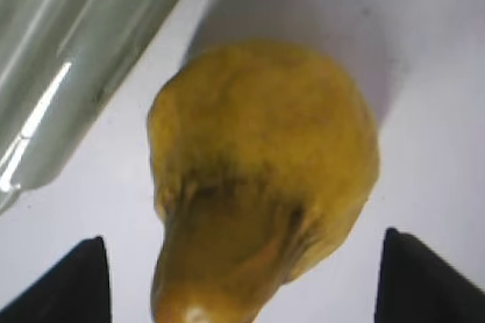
If I want the fingers aimed exactly at the lunch box @ x=1, y=48, how do I shift them without going forward (cm)? Left 5.5 cm and up 4.1 cm.
How much must you move, and which ways, to put your fingers on the pear @ x=269, y=153 (cm)? Right 0.7 cm, up 1.7 cm and forward 2.4 cm.
Estimate how much forward motion is left before the fingertips draw level with the lunch box @ x=1, y=48. [cm] 3.3 cm.
